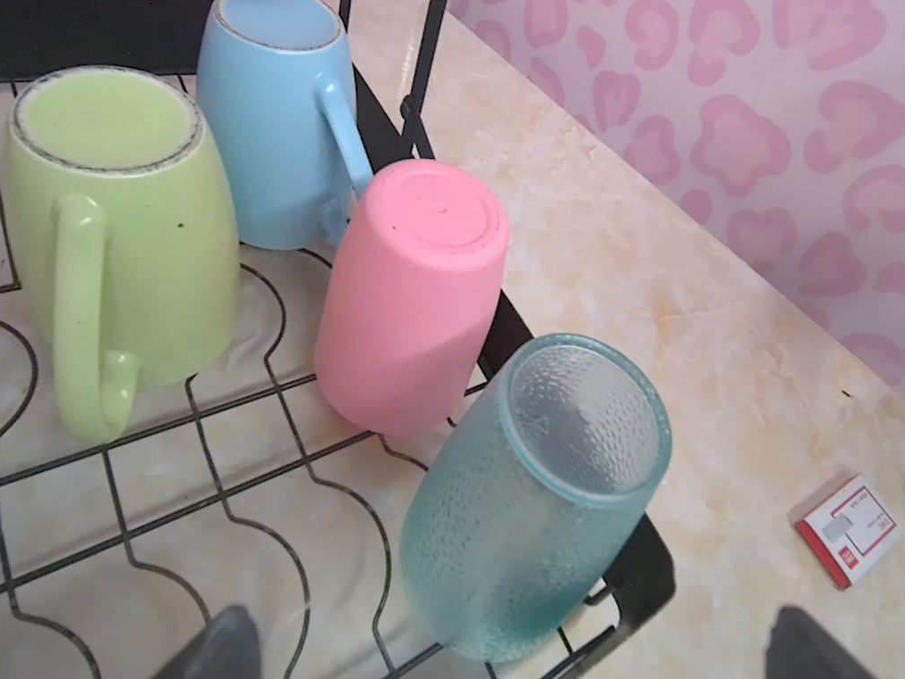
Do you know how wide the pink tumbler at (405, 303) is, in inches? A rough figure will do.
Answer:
3 in, roughly.
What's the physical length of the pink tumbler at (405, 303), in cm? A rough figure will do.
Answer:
About 12 cm, I think.
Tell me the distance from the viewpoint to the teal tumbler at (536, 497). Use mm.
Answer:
It's about 174 mm away.
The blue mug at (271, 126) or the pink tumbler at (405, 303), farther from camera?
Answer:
the blue mug
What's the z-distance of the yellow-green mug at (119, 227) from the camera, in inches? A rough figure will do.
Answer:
8 in or so.
